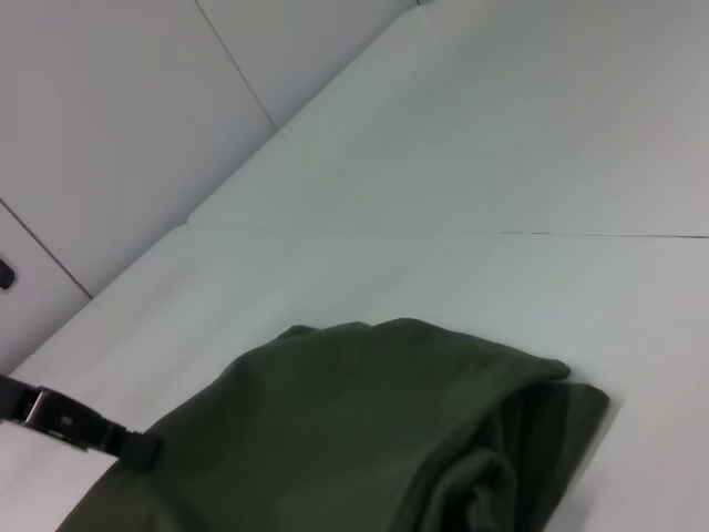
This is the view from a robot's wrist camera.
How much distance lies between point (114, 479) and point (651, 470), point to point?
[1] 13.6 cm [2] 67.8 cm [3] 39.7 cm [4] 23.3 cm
[3]

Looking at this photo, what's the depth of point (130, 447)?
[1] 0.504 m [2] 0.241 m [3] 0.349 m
[1]

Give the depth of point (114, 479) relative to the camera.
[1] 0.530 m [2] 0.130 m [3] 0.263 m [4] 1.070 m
[1]

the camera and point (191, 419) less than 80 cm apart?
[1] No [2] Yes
[2]

